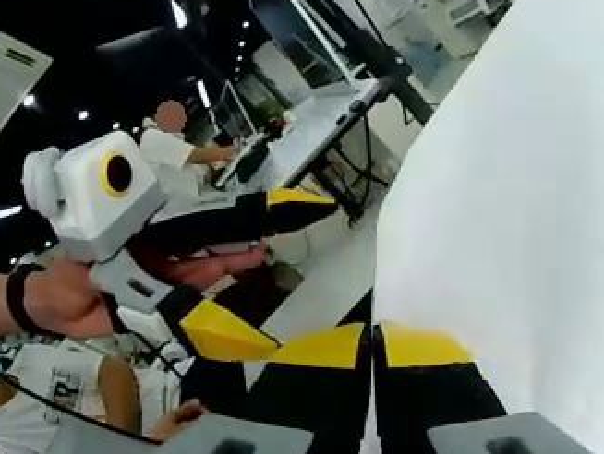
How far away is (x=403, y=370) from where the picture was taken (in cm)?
9.0

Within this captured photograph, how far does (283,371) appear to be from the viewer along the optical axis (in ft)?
0.289

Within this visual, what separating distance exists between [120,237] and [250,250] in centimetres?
9.6

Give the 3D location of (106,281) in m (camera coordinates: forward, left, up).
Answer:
(0.214, 0.119, -0.037)

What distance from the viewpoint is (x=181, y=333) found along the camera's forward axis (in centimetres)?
19.3

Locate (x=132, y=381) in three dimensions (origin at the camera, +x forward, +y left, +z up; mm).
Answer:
(786, 394, -362)

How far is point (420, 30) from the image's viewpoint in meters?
3.458

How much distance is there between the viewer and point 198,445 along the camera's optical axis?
0.202 feet

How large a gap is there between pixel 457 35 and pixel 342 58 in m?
3.197

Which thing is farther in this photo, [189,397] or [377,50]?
[189,397]

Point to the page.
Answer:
(590, 170)

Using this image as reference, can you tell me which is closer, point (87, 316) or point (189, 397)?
point (87, 316)

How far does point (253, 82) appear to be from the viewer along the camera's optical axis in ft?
18.680

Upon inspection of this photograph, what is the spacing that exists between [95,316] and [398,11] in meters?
4.111

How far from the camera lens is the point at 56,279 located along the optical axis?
252mm

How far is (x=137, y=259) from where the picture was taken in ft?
0.849

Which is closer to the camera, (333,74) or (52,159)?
(52,159)

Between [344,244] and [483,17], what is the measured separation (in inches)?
117.88
